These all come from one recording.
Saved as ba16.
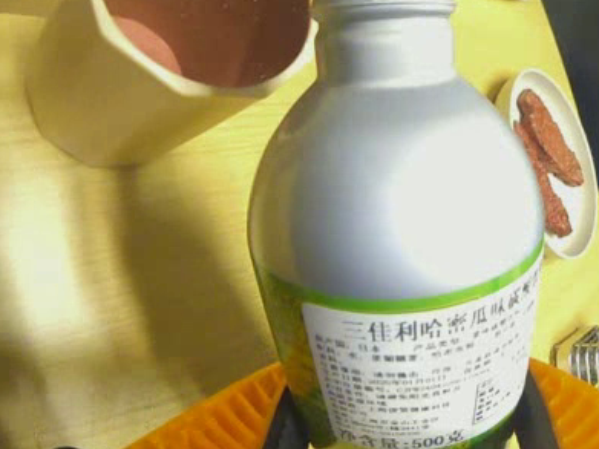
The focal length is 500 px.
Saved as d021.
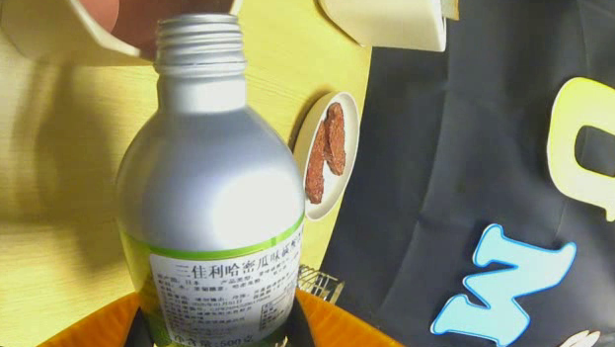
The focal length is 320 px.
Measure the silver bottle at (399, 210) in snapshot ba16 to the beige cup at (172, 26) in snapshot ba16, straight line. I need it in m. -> Around 0.203m.
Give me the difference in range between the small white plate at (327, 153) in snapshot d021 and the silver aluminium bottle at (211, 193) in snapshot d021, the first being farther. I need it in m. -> Around 0.397m.
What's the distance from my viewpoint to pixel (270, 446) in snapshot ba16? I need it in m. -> Around 0.107m.
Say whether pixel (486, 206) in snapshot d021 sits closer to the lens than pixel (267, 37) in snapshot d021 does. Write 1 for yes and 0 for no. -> 0
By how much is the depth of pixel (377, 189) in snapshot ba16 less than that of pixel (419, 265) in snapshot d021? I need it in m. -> 0.602m.
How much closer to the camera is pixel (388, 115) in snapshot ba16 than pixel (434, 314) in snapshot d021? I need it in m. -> 0.578m.
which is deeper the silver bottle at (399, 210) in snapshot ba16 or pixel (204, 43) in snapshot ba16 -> Pixel (204, 43) in snapshot ba16.
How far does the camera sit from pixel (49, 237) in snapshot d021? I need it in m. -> Around 0.172m.
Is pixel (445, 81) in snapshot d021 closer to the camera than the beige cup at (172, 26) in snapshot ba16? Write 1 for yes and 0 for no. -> 0
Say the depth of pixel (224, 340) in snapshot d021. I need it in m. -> Around 0.096m.
